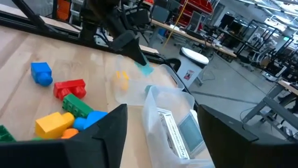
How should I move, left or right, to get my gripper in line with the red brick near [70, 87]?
Left.
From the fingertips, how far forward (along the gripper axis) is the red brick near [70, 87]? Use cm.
22.0 centimeters.
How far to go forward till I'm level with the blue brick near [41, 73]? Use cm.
22.8 centimeters.
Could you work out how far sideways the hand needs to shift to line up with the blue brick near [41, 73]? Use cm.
Left: 25.7 centimeters.
